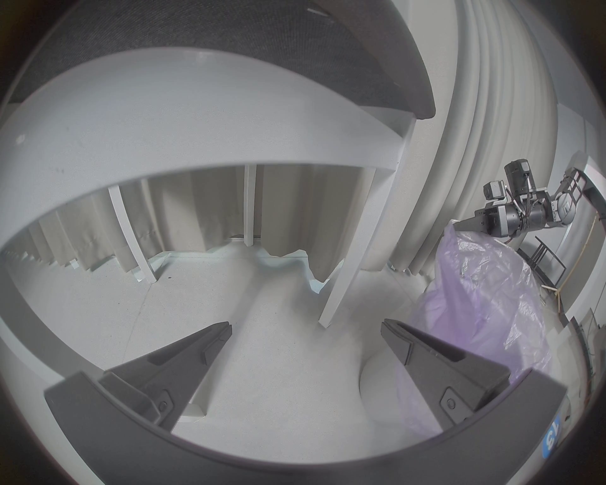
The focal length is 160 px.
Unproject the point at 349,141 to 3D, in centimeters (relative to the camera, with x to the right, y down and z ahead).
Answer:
(2.9, -6.5, 9.2)

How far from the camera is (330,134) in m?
0.08

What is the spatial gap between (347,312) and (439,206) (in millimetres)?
426

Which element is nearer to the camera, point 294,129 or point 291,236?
point 294,129

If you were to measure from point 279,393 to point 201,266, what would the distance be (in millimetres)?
406

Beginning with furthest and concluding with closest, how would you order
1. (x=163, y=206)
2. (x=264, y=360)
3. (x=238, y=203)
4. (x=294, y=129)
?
(x=238, y=203) → (x=163, y=206) → (x=264, y=360) → (x=294, y=129)

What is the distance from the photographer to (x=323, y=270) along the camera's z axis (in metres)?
0.45

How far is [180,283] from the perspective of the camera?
391mm

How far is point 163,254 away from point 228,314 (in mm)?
320

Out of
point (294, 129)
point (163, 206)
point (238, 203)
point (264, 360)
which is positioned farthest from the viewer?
point (238, 203)

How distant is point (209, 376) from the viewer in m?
0.24

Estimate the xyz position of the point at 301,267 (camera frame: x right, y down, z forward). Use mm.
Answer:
(-5, 80, 523)

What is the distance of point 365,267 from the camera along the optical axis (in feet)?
1.83

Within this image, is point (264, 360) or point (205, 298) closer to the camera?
point (264, 360)

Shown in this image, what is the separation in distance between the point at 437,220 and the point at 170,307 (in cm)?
80.8

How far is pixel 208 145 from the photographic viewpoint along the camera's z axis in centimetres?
4.7

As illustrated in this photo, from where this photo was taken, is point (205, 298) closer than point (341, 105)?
No

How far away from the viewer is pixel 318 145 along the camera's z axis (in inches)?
3.08

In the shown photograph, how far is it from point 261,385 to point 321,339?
0.16 m

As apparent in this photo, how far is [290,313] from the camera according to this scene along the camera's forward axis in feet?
1.26

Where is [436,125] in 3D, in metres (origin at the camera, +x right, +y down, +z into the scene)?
(0.325, -0.289, 0.273)

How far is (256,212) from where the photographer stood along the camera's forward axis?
49.7 cm

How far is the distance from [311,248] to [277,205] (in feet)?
0.53
